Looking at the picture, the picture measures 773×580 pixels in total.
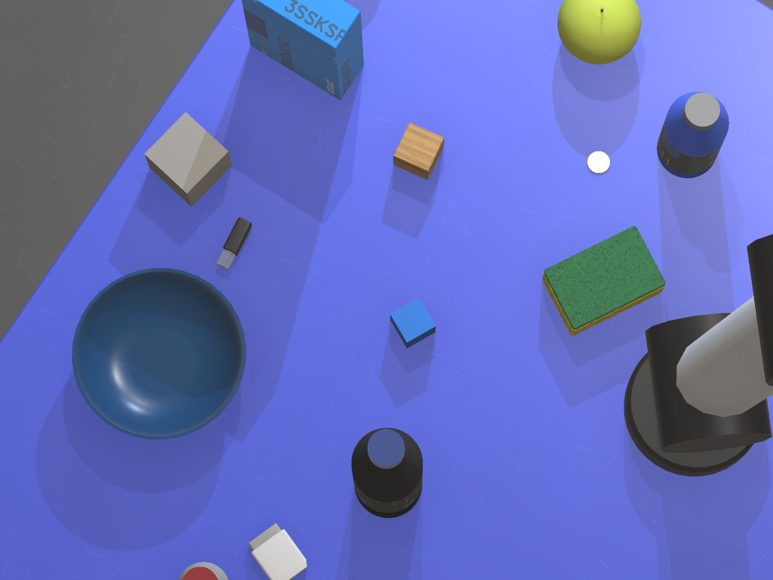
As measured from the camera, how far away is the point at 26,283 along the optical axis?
346.4 centimetres

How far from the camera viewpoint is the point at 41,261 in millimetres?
3469

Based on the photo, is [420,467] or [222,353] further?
[222,353]

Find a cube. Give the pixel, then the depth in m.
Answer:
[188, 159], 2.487 m

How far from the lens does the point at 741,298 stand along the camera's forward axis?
2512mm

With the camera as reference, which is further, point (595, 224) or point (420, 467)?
point (595, 224)

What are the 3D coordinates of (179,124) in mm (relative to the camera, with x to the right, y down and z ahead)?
(-184, -146, 2494)

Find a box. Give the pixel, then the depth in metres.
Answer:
(309, 38), 2.407 metres

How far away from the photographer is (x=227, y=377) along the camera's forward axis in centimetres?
248.4

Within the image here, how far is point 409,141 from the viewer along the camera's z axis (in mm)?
2508

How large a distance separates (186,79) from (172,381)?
27.9 cm

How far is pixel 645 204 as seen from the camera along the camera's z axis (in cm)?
253.0

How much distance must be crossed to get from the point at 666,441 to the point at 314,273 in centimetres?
37.7

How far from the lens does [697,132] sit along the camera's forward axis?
242.1cm

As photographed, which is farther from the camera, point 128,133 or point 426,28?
point 128,133

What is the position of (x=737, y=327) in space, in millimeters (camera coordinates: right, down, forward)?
(268, 29, 2146)

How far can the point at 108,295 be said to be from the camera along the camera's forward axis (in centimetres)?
248.2

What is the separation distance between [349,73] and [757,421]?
1.621ft

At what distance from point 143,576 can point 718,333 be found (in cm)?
58.5
